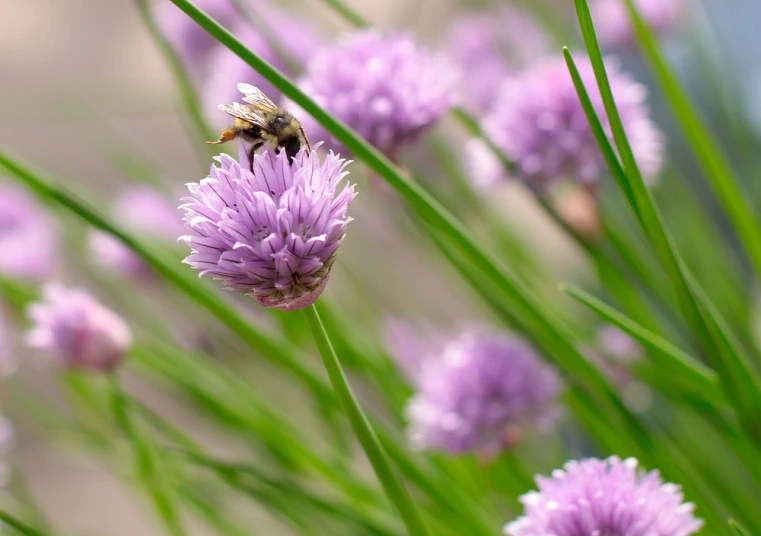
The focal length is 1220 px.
Q: Would the purple floret near (x=269, y=226) go between two walls 0.011 meters apart? Return a boolean.
A: False
Q: How long would the purple chive flower near (x=564, y=125) be if I held it up to a ruler (metres)?
A: 0.035
Q: What width must the gripper clear to close on the thin green leaf near (x=660, y=349) (metres)?
A: 0.003
Q: Please tell me the depth of the bee as seen from the camera. (in metres)
A: 0.169
